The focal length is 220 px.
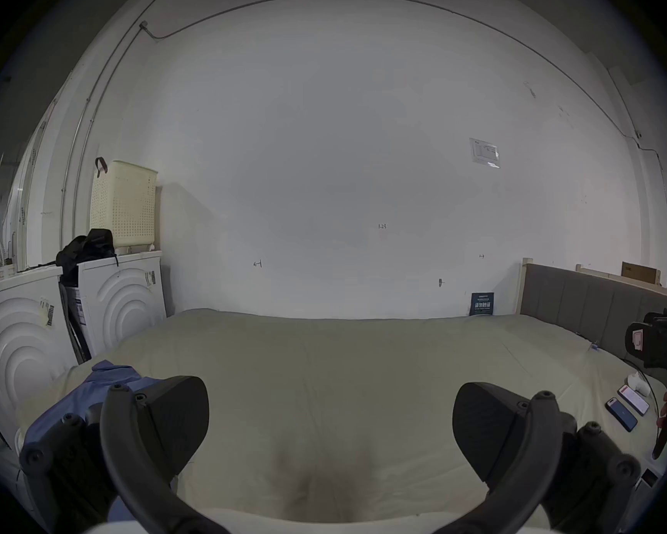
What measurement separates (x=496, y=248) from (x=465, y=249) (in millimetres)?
231

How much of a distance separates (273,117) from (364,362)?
1.26m

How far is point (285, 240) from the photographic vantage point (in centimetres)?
108.5

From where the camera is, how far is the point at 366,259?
108.7 cm

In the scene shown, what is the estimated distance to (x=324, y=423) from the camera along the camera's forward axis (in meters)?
0.37

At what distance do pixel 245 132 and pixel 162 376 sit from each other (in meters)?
1.20

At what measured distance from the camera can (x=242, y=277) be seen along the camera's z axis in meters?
1.11

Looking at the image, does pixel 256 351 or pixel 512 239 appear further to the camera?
pixel 512 239

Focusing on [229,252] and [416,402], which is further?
[229,252]

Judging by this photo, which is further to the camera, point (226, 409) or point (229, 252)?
point (229, 252)

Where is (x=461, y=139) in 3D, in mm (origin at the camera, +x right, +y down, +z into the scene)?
(744, -759, 1001)

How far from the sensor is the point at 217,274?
1116 millimetres

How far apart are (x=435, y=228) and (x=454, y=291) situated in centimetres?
36.8

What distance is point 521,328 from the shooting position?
77.0cm

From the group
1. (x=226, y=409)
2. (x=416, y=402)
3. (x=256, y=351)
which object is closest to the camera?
(x=226, y=409)

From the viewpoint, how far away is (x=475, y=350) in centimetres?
65.1

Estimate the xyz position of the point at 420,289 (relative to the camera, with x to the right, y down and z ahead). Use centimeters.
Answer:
(46.3, 11.4, 109.7)

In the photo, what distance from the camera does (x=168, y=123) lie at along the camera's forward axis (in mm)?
1008

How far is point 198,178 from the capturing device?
3.468ft

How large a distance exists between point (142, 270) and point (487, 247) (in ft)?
6.22

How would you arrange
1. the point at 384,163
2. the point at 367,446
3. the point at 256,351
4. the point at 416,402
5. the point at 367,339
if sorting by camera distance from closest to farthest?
the point at 367,446 → the point at 416,402 → the point at 256,351 → the point at 367,339 → the point at 384,163

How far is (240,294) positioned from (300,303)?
1.120 feet

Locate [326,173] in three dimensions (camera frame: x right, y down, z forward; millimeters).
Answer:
(-36, -472, 1042)
